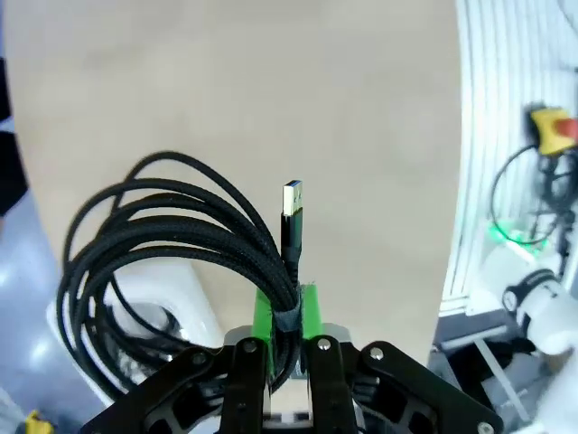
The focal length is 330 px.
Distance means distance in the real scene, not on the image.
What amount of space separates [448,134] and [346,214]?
0.540 ft

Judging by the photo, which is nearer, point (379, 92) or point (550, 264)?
point (379, 92)

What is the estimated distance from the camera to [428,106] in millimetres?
345

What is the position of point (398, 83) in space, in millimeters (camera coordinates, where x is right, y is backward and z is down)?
(127, -335, -159)

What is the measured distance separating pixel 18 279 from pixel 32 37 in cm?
188.0

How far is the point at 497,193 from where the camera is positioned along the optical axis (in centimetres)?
54.9

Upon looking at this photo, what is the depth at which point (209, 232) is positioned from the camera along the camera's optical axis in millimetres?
121

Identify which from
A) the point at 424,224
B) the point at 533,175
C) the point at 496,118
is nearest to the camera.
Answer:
the point at 424,224

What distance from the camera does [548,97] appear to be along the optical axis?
46.5 centimetres

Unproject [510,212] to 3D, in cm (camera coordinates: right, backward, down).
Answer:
(46.0, -56.6, -2.4)

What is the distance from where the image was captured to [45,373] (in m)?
1.869

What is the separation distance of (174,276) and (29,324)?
2.163 meters

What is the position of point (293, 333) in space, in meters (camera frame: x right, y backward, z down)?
(0.003, -0.136, 0.047)

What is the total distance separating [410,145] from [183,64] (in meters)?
0.278

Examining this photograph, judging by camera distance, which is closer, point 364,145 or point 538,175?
point 364,145

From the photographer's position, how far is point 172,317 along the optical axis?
41.2 centimetres

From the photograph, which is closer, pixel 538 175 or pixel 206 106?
pixel 206 106

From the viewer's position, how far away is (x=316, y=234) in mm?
413

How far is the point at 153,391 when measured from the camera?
83 mm

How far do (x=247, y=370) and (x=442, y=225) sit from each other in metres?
0.390

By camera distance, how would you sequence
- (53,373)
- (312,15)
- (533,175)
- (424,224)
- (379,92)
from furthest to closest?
(53,373)
(533,175)
(424,224)
(379,92)
(312,15)

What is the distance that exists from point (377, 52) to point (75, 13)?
372 millimetres

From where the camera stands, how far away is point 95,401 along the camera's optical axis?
198.8 cm
